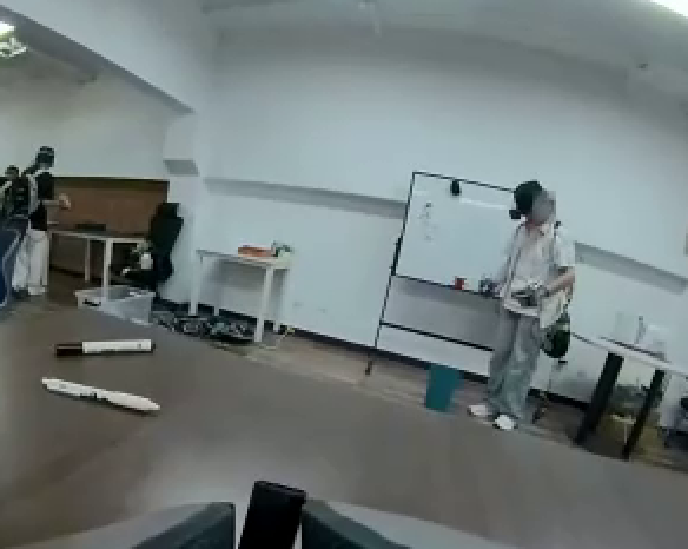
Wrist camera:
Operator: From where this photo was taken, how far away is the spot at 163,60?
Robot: 2.74 m
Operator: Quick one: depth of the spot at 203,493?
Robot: 0.23 m
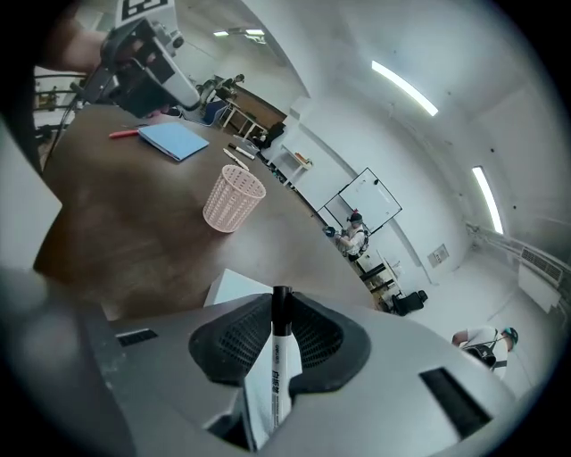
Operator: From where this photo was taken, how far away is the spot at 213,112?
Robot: 1.42 m
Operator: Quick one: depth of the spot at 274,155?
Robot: 3.28 m
